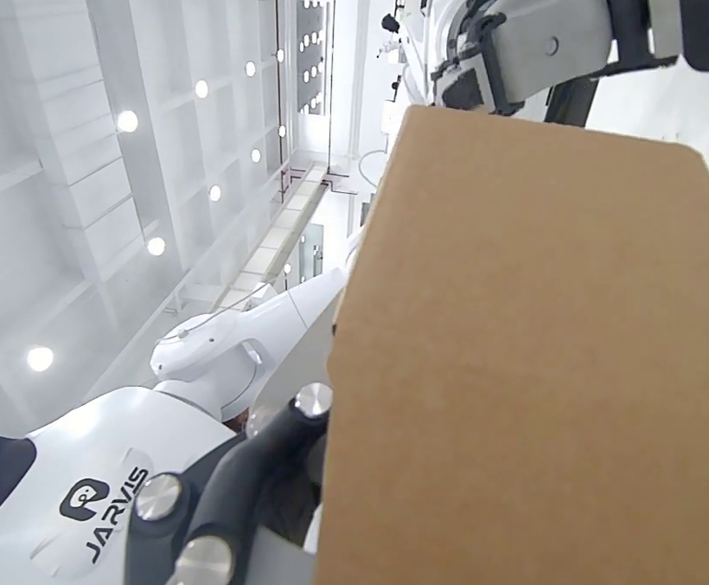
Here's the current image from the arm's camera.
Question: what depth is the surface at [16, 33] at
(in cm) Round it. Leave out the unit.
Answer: 358

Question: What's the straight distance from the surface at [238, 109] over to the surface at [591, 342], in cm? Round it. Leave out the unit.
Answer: 724

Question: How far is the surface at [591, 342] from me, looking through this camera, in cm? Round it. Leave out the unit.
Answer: 6

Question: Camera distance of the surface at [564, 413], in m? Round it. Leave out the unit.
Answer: 0.05

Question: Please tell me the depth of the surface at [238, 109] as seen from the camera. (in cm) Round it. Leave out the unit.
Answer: 642

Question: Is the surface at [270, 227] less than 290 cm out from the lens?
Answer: No.

